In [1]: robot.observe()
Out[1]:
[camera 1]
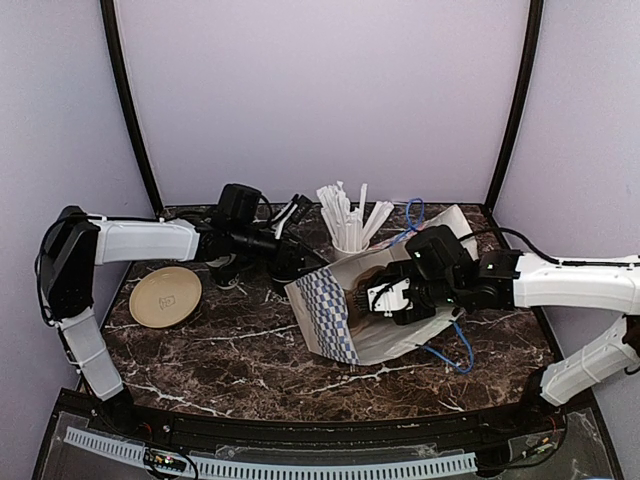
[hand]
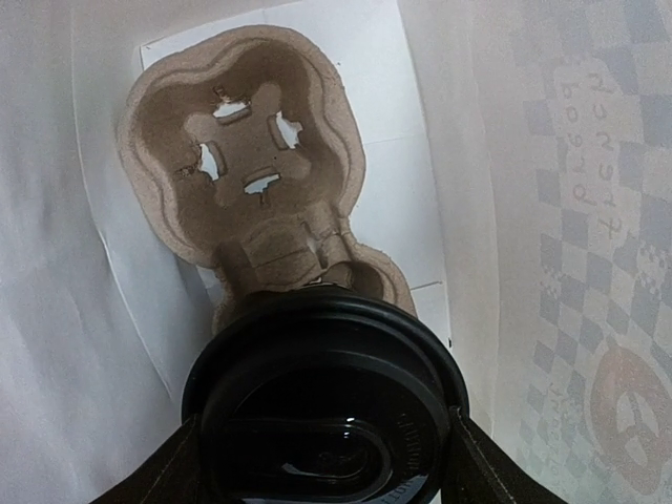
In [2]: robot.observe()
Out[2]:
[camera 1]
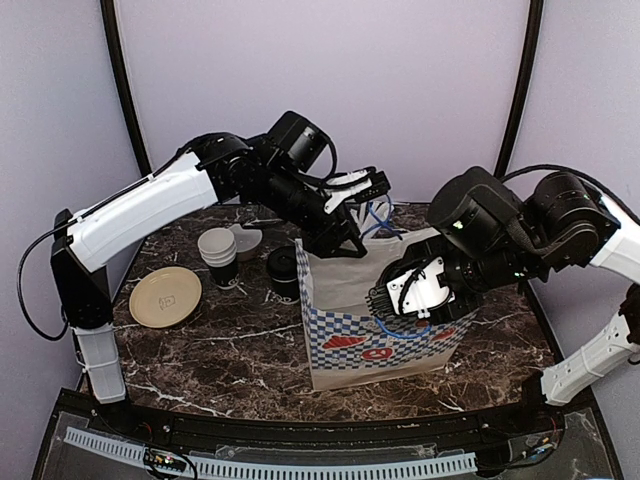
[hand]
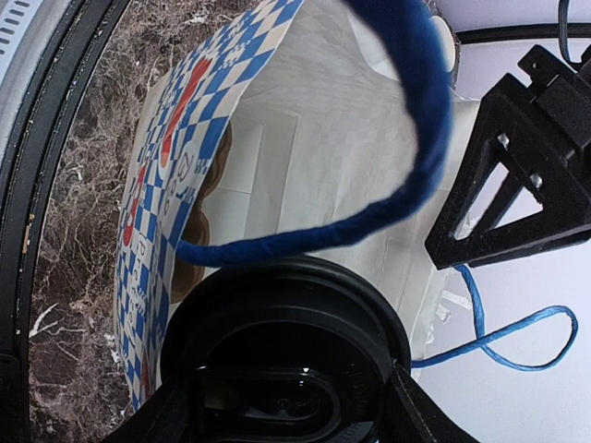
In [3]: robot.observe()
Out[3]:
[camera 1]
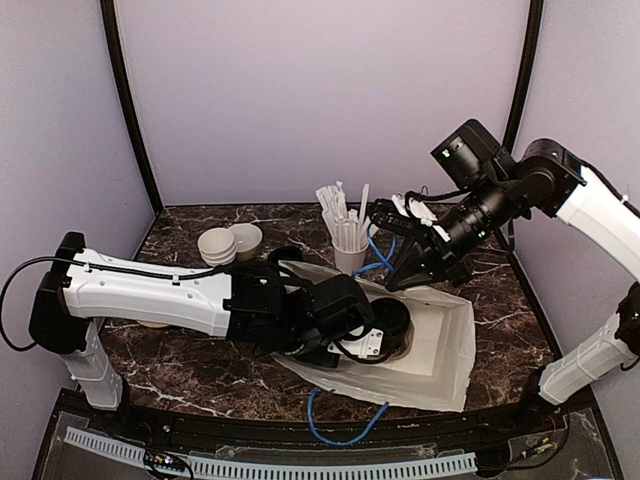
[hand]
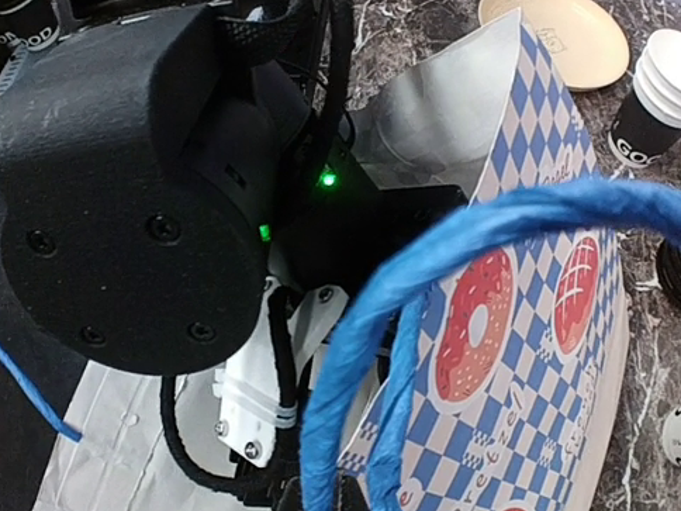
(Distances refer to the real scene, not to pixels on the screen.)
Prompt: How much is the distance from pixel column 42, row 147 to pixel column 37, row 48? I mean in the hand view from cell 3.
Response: Around 0.707 m.

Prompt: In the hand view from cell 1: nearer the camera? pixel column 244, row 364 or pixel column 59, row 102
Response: Closer: pixel column 244, row 364

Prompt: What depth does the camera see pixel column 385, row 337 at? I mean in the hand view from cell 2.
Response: 0.091 m.

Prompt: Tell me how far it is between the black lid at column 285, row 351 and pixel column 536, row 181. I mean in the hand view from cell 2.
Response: Estimated: 0.114 m.

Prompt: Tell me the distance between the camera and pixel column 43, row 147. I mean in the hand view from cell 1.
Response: Estimated at 0.138 m.

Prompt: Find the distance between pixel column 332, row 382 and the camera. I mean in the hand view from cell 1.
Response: Approximately 0.078 m.

